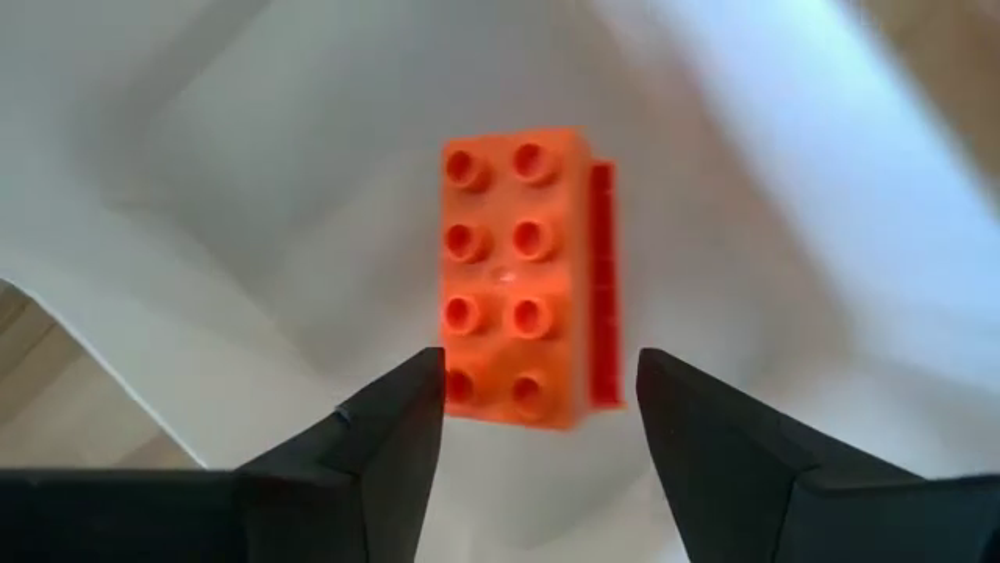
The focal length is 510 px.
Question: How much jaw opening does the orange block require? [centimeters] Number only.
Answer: 4.2

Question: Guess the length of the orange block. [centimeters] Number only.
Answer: 6.2

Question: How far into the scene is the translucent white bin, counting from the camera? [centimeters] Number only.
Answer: 14.6

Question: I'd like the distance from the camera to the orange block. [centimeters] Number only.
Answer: 10.8

